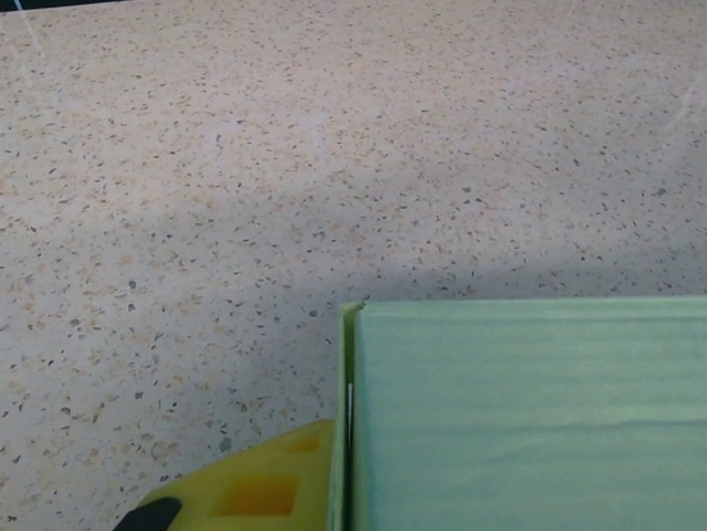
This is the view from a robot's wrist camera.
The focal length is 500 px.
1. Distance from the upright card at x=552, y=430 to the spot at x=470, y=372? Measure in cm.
1.1
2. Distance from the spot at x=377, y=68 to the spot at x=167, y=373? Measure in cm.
23.8
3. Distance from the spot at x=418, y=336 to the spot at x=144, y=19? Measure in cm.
37.7
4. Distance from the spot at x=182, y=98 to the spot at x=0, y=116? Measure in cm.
10.1
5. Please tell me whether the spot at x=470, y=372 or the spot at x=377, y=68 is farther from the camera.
spot at x=377, y=68
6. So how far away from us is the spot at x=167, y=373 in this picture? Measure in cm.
19.2
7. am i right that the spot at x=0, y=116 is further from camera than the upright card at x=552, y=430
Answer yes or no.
yes
